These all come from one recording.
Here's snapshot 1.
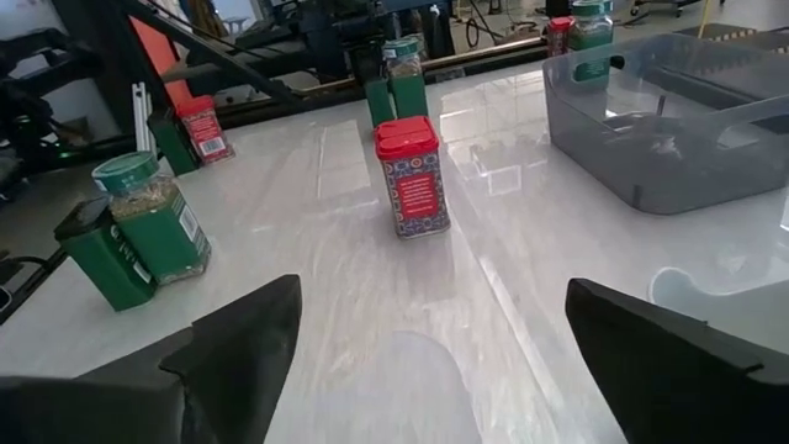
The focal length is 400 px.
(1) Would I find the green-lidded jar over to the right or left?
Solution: Left
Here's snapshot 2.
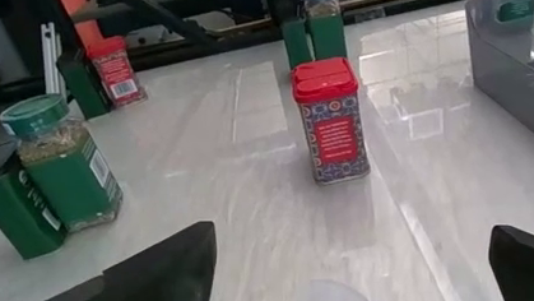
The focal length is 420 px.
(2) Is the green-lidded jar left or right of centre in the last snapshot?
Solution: Left
